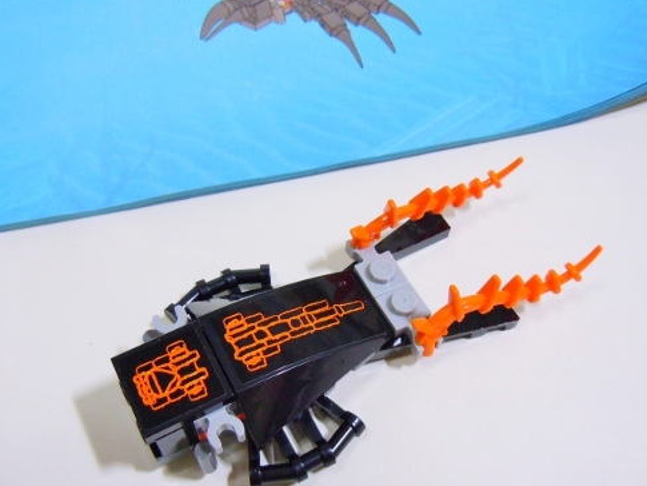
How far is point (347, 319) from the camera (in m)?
0.13
